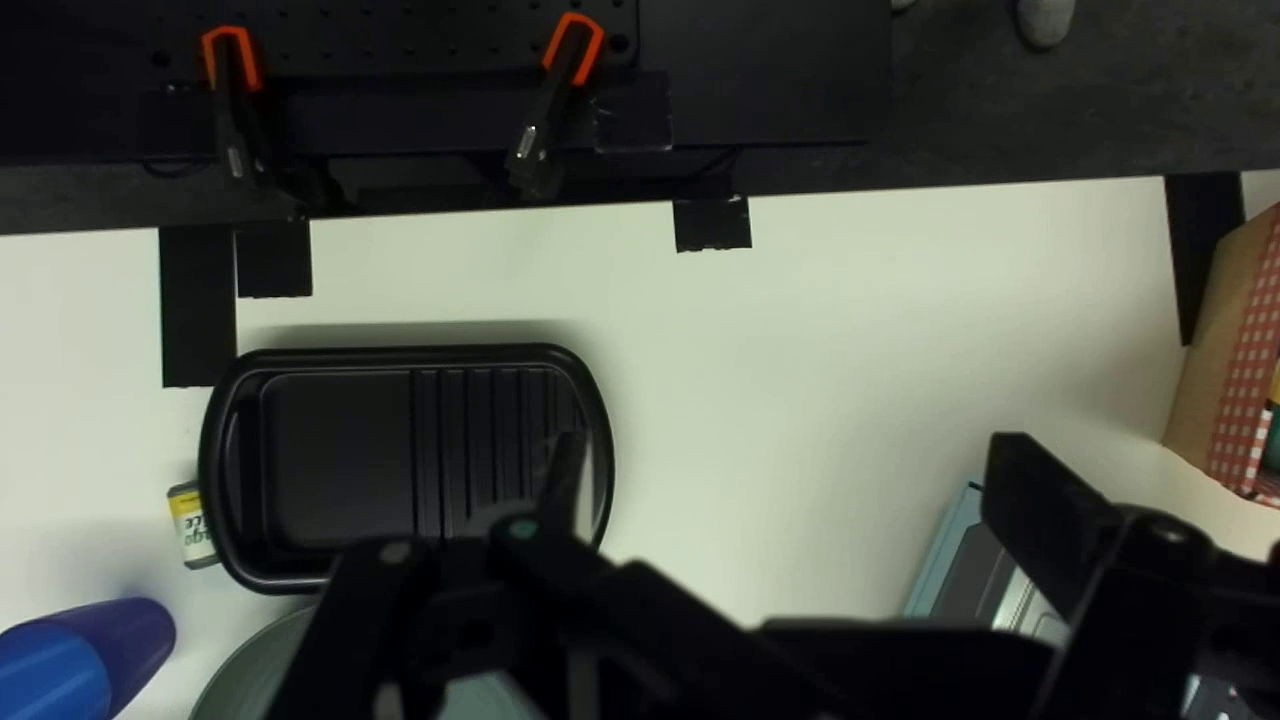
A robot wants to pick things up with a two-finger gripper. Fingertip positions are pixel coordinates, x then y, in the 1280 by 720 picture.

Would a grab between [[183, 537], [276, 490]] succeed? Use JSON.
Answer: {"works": true}

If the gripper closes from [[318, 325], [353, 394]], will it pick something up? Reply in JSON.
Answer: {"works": true}

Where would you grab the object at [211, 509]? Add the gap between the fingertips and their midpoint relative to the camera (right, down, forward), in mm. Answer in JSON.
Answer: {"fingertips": [[310, 328], [349, 389]], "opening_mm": 48, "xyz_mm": [-205, -2, 482]}

